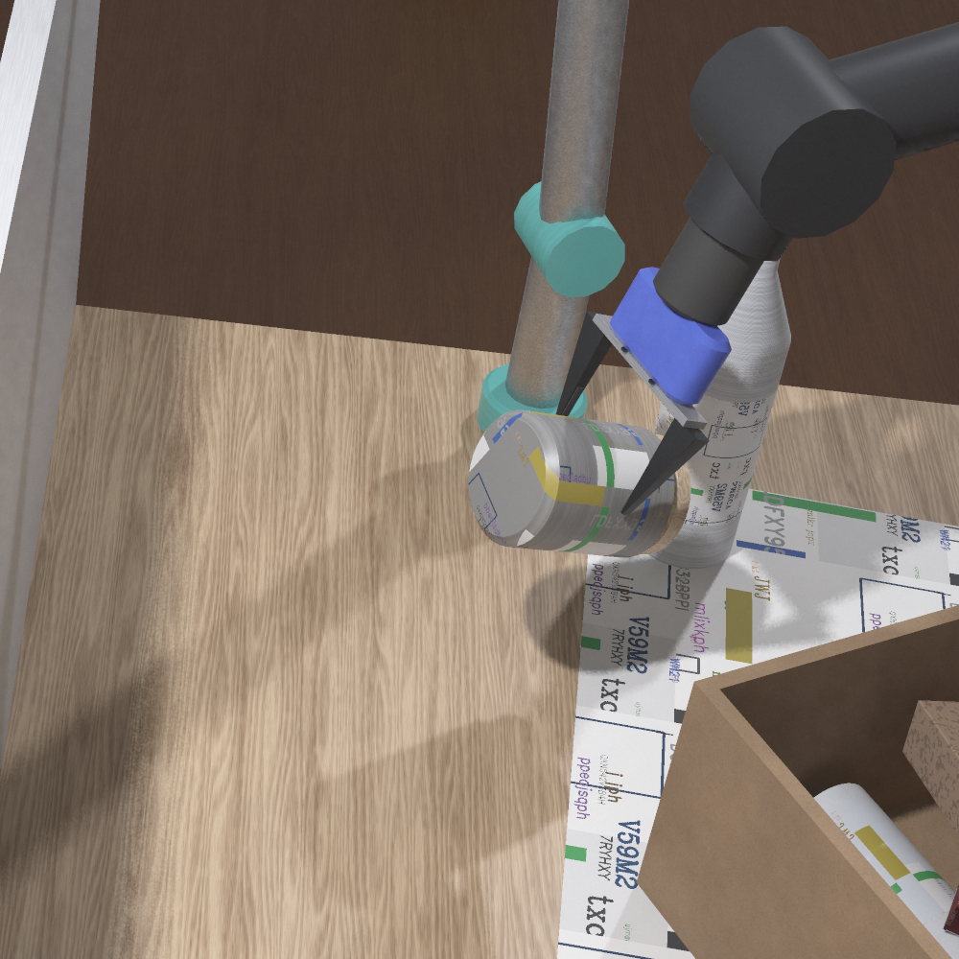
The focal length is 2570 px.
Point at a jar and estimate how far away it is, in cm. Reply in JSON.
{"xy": [572, 486], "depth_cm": 157.6}
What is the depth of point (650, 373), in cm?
157.7
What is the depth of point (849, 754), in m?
1.61
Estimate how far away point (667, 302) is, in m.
1.55
